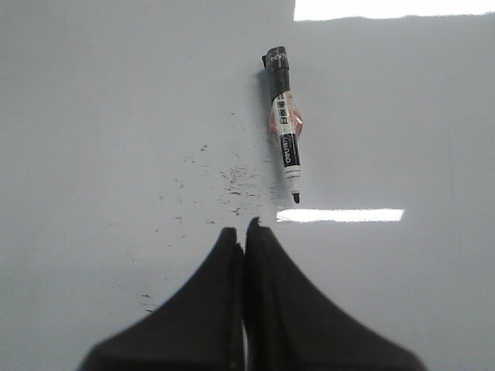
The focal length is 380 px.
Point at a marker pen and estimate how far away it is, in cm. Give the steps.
Location: (285, 131)
Edge pixels: (269, 127), (302, 123)
Apparent size = √((302 − 269)² + (127 − 123)²) = 33 px
Actual size ≈ 2.9 cm
Depth = focal length × actual size ÷ apparent size = 380 × 2.9 ÷ 33 = 33.4 cm
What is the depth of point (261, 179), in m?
0.340
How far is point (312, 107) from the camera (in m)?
0.351
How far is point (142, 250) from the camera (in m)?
0.329
